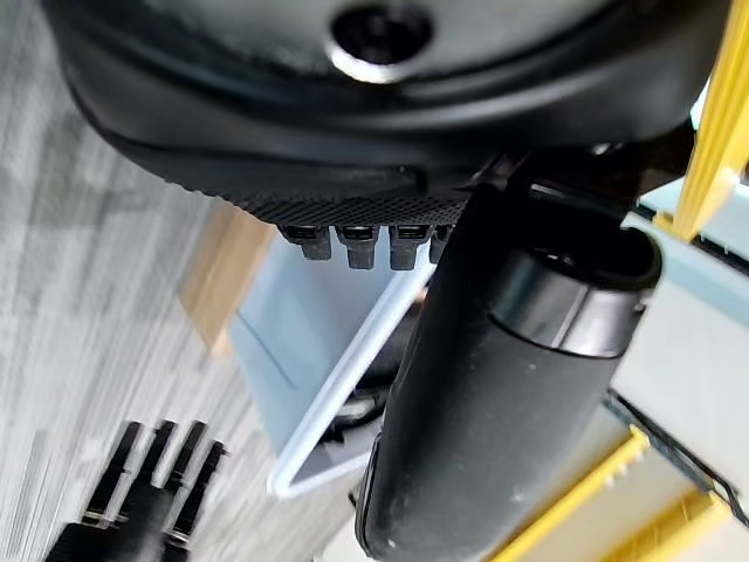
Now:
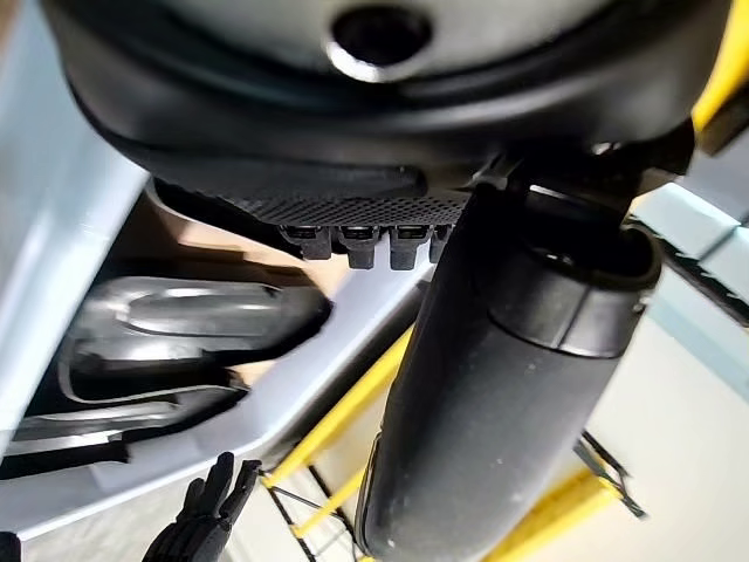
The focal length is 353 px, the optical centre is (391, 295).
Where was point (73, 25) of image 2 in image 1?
on the gripper
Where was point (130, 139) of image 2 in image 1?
on the gripper
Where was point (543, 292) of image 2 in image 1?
on the gripper
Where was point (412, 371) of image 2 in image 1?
on the gripper
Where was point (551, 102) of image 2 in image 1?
on the gripper
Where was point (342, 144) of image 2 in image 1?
on the gripper
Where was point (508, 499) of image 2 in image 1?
on the gripper
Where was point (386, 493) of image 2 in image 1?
on the gripper
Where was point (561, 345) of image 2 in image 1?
on the gripper
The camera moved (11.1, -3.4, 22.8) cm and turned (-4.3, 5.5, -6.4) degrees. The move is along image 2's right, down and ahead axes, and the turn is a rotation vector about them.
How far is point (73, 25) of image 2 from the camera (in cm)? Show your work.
In image 1: it moves with the camera, so can't triangulate
Estimated depth ≈ 4.2 cm
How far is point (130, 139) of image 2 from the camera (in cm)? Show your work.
In image 1: it moves with the camera, so can't triangulate
Estimated depth ≈ 5.3 cm
